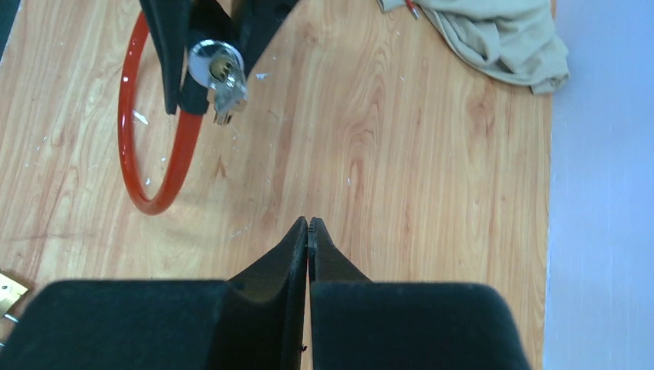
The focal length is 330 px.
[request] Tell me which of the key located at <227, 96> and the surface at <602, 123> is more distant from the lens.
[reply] The surface at <602, 123>.
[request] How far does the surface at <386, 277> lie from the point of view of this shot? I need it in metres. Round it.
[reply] 0.41 metres.
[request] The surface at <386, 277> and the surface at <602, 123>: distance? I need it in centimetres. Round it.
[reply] 39 centimetres.
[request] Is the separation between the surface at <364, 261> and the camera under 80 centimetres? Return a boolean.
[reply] True
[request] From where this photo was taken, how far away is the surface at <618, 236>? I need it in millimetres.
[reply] 435 millimetres.
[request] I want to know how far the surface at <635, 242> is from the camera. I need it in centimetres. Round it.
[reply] 42 centimetres.
